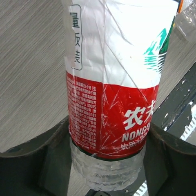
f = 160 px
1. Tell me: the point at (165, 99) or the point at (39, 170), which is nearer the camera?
the point at (39, 170)
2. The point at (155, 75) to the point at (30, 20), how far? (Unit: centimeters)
27.9 centimeters
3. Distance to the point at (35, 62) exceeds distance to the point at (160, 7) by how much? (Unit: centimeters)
23.2 centimeters
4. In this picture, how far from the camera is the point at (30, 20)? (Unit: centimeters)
28.4 centimeters
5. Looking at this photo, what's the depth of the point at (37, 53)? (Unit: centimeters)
29.3 centimeters
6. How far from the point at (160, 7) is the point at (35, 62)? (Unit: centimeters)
27.0 centimeters
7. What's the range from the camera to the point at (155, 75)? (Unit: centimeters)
7.8 centimeters
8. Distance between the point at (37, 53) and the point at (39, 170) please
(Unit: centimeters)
26.3 centimeters
